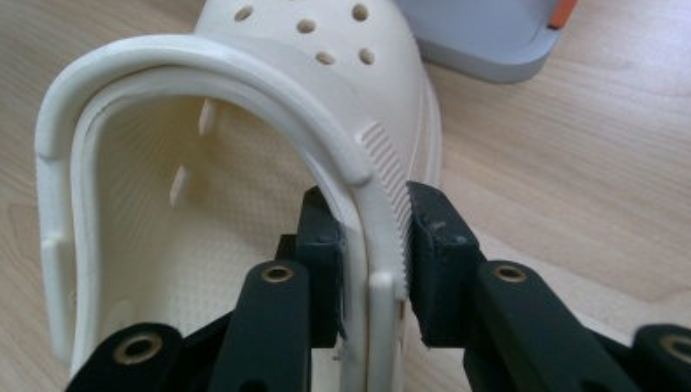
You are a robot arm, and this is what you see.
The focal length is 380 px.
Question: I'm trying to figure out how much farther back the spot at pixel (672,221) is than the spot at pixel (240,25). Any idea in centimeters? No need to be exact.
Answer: 4

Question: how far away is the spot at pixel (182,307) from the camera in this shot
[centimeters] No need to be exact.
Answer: 16

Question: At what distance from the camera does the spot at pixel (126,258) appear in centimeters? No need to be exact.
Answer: 11

